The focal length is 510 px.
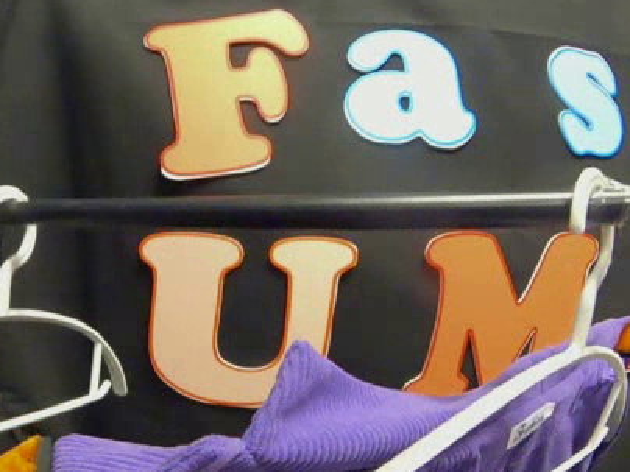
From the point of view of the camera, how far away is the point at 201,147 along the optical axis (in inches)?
29.17

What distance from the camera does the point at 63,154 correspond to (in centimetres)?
73.6

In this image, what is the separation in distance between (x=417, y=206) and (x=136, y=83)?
66.7 cm

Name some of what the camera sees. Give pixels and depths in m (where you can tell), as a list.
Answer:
- purple ribbed knit garment (314, 438)
- black rail (390, 211): 0.230 m

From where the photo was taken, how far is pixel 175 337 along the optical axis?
72.8 cm

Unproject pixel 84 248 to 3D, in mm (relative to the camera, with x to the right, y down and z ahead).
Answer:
(-361, 25, 726)

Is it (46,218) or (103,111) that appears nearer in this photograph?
(46,218)

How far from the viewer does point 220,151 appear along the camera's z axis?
745mm

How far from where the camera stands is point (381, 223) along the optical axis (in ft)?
0.765

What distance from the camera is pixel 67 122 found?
74.0 centimetres

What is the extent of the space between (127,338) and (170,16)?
0.623 m

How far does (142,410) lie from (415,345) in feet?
1.475

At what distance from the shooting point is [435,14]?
2.740 ft

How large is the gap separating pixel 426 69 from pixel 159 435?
0.808 meters

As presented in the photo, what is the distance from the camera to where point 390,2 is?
0.826m

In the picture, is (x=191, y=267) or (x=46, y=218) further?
(x=191, y=267)

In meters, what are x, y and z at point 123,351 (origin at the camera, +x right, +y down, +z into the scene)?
(-0.287, 0.211, 0.725)

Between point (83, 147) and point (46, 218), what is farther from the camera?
point (83, 147)
